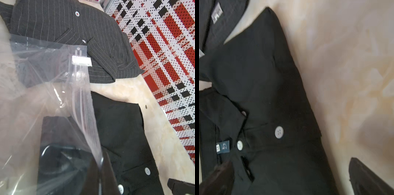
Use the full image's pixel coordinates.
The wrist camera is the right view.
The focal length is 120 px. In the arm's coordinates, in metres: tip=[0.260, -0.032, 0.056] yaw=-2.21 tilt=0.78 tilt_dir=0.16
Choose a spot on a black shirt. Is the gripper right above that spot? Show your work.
Black shirt: pixel (265, 86)
Going straight down, the gripper lands at: (306, 157)
Offset right in the image ≈ -0.052 m
Offset up in the image ≈ 0.067 m
Image right, in the arm's axes = (cos(yaw), sin(yaw)) = (cos(-2.21), sin(-2.21)) = (-0.597, -0.803)
Image up, in the arm's axes = (-sin(yaw), cos(yaw)) = (0.803, -0.597)
Move = offset right × image right + offset up × image up = -0.052 × (-0.597, -0.803) + 0.067 × (0.803, -0.597) = (0.085, 0.002) m
New position = tip + move = (0.260, -0.032) + (0.085, 0.002) = (0.345, -0.030) m
Distance to move = √(0.085² + 0.002²) = 0.085 m
Lined up (within 0.02 m)? 0.085 ≥ 0.02, so no
